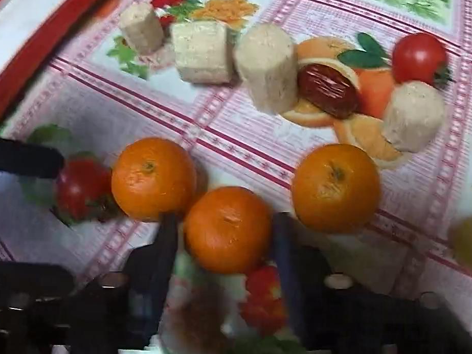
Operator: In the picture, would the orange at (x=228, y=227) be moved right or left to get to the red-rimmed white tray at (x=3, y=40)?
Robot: left
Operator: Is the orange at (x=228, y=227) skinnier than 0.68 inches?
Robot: no
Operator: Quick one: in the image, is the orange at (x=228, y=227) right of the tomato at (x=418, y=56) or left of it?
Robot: left
